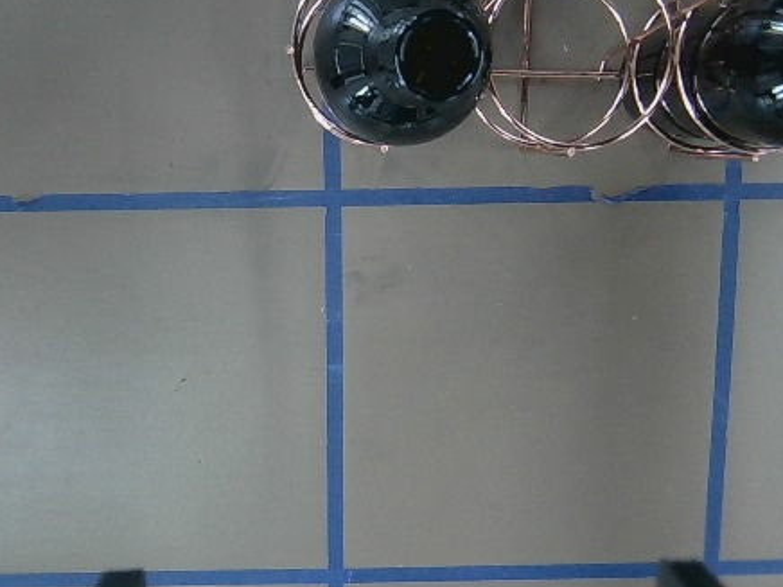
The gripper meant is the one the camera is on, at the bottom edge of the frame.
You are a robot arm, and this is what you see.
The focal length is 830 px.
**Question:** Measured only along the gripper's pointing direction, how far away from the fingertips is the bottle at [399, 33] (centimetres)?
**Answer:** 9cm

